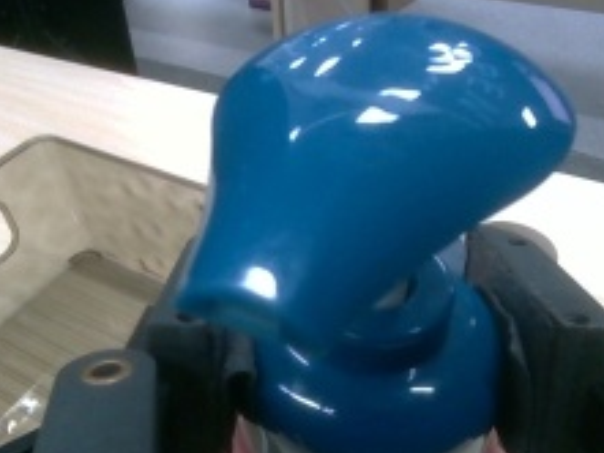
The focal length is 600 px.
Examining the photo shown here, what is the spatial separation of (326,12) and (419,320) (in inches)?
67.59

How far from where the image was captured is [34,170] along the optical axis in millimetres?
288

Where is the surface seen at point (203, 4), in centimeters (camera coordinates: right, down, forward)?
(-38.9, -88.1, 234.6)

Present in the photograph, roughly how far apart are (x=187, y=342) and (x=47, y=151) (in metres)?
0.248

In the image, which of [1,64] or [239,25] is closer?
[1,64]

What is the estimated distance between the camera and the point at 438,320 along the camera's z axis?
2.91 inches

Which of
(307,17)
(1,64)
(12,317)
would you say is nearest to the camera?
(12,317)

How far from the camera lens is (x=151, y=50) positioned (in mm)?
2054

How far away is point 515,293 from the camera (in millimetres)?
83

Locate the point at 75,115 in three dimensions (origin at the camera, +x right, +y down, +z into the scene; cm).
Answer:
(-17.7, -8.6, 46.3)

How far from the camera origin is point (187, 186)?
26.1 cm

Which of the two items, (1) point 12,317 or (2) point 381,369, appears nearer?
(2) point 381,369

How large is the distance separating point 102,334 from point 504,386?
24.6cm

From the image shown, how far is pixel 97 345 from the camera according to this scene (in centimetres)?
28.5

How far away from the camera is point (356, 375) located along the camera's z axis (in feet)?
0.242

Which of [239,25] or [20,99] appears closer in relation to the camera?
[20,99]

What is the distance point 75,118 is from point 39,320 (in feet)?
0.698

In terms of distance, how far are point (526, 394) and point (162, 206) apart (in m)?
0.226

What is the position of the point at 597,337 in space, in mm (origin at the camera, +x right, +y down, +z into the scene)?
(35, 13, 71)

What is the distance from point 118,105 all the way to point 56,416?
0.443 m

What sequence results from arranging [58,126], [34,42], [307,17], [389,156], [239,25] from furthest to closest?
[239,25] → [307,17] → [34,42] → [58,126] → [389,156]

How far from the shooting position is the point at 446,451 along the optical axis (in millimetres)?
75

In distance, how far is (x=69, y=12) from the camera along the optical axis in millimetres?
1432
